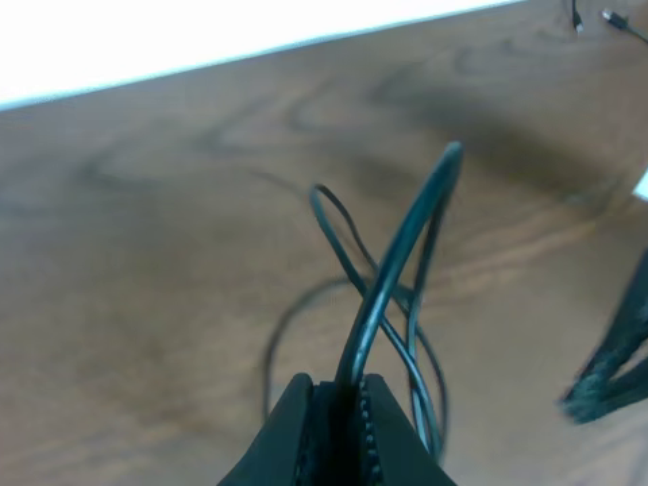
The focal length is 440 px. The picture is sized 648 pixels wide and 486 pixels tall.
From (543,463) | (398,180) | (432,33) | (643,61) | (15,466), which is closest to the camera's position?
(15,466)

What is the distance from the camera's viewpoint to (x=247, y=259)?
1.304 ft

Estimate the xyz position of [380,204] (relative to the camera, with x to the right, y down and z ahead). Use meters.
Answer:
(0.057, -0.039, 0.446)

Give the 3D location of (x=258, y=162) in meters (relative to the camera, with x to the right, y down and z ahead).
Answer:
(-0.065, -0.081, 0.443)

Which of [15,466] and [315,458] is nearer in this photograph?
[315,458]

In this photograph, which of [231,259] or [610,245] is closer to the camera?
[231,259]

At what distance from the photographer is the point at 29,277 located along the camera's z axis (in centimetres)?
36.0

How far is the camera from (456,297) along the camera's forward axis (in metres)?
0.416

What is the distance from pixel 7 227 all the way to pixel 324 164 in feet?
0.943

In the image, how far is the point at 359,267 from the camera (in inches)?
16.22

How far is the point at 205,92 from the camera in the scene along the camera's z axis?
47.0 cm

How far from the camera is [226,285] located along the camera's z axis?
384 millimetres

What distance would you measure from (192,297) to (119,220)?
98 mm

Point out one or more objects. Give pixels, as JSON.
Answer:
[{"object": "cable", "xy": [407, 250]}]

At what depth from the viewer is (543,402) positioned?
1.264 ft

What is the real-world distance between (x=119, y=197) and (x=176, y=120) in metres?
0.101

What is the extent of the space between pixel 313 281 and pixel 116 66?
0.293 m

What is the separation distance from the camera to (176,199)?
1.350 ft
